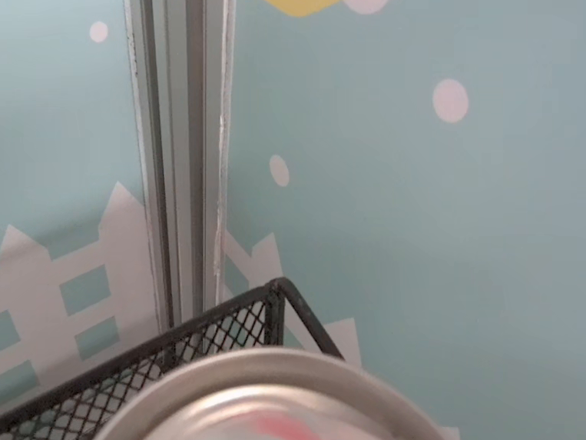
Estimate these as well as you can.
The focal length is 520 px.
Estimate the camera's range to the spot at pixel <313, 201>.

23.2 cm

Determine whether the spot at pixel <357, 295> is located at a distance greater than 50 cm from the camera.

no

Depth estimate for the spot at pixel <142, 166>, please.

28.5 cm

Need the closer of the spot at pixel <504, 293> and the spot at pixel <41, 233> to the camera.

the spot at pixel <504, 293>

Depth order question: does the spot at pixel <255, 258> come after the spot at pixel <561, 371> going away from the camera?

yes

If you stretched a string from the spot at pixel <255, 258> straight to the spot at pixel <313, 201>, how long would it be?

7.7 cm

